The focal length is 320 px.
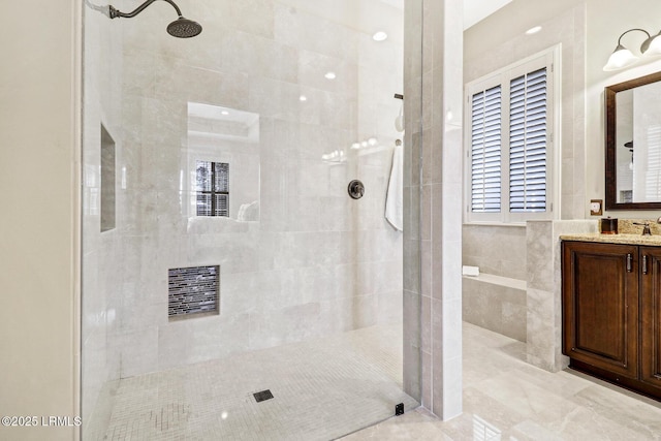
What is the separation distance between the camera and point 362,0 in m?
2.33

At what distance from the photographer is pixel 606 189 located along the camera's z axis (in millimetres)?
2492

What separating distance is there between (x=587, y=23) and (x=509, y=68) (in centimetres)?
64

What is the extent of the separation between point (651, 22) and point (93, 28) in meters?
3.40

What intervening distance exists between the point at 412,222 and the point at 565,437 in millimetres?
1250

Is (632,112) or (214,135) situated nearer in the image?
(214,135)

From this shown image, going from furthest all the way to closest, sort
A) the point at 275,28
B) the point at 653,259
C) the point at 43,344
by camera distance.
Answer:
the point at 275,28, the point at 653,259, the point at 43,344

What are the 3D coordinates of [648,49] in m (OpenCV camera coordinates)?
(2.18, -1.18, 2.19)

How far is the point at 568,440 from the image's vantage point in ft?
4.91

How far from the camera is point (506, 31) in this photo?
3.21 meters

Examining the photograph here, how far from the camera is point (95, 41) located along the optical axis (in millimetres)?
1166

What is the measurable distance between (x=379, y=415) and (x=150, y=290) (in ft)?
4.82

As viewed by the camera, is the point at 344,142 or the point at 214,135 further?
the point at 344,142

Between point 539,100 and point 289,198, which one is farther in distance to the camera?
point 539,100

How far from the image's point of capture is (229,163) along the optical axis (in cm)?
204

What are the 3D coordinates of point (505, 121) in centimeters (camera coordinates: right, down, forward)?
(173, -98, 316)

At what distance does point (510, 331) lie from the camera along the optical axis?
9.04 feet

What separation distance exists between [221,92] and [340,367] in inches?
75.0

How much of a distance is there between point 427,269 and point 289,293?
1.00 m

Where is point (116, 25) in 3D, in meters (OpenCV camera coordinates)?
(-1.08, -0.99, 1.62)

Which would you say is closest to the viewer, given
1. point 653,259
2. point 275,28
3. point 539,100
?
point 653,259

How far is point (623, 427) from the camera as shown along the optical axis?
1.60m

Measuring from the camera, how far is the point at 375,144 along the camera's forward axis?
2.41 m
